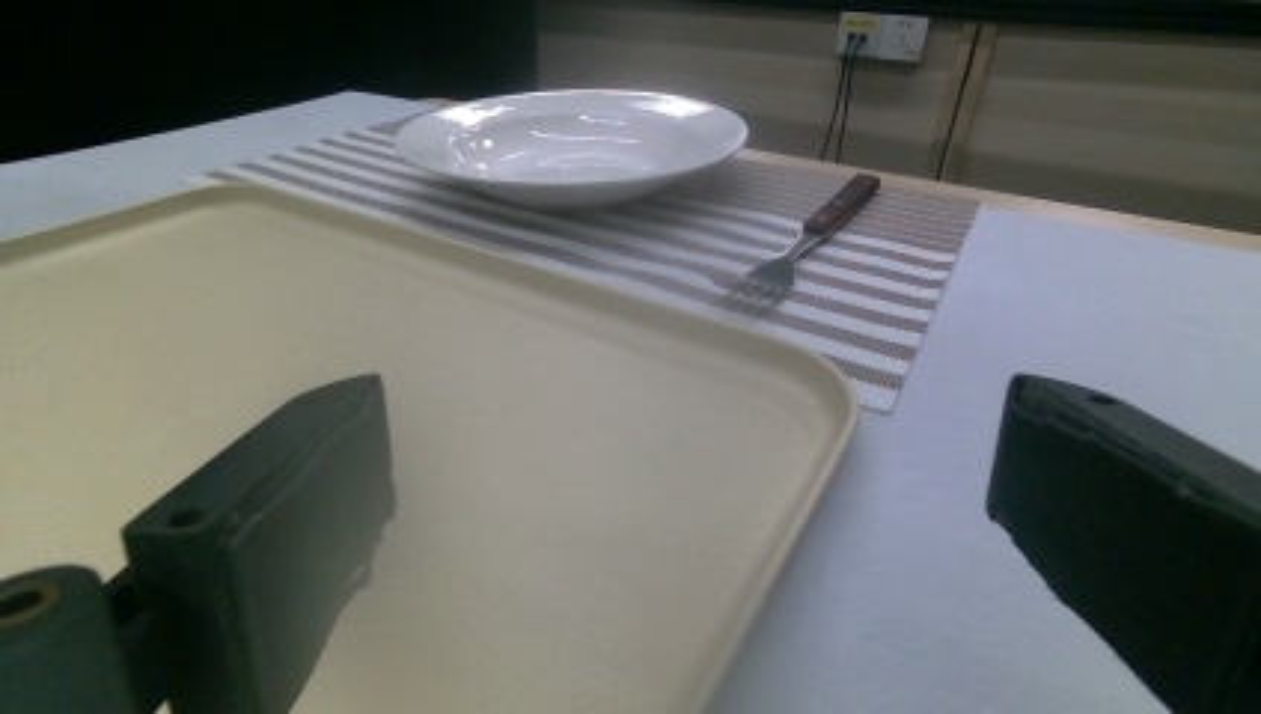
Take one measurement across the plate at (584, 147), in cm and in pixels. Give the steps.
Actual size ≈ 19.0 cm
Edge pixels: (397, 148), (736, 148)
Size in pixels = 736 - 397 = 339 px
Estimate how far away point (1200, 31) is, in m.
1.09
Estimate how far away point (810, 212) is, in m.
0.37
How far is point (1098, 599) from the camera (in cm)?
7.4
